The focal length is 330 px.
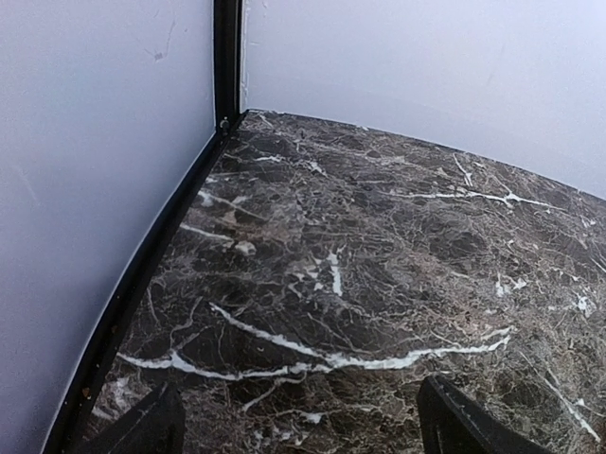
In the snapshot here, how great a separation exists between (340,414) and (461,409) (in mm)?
118

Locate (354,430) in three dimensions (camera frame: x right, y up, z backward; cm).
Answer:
(3.4, -11.6, -16.0)

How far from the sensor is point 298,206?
0.29 metres

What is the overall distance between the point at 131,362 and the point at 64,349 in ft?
0.21

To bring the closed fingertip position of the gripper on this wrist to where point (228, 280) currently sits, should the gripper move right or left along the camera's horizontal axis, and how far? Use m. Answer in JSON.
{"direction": "left", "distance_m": 0.050}

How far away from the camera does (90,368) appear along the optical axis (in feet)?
0.65

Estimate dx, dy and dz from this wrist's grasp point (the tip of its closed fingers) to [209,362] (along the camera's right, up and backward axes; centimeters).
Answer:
(-5.4, -2.8, -9.0)

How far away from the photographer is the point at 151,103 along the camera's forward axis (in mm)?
266

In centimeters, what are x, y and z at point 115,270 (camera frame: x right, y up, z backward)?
(-15.6, -3.6, -25.2)

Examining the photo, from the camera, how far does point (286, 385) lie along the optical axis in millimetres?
177

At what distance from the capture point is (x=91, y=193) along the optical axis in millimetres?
206

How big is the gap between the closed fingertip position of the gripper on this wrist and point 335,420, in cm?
9.4

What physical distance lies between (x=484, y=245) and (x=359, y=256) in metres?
0.13

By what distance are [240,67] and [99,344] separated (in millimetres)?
381

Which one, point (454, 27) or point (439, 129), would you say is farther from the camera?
point (439, 129)

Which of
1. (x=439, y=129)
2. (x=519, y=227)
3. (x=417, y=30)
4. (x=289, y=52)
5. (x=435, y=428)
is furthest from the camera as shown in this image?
(x=439, y=129)

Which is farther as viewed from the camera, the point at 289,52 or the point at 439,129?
the point at 439,129

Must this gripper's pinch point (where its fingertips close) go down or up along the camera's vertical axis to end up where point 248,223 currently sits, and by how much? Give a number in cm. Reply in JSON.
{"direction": "up", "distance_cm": 5.8}

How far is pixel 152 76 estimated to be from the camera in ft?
0.83

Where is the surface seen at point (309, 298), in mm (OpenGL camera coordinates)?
(10, -49, -223)

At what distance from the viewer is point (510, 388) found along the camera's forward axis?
17.8 cm

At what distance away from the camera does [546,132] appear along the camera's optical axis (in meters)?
0.38

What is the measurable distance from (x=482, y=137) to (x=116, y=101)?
464 mm

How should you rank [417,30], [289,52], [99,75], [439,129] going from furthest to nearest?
[439,129]
[289,52]
[417,30]
[99,75]

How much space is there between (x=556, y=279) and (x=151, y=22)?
17.80 inches

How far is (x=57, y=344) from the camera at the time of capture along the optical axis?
176mm

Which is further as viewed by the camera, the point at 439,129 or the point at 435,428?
the point at 439,129
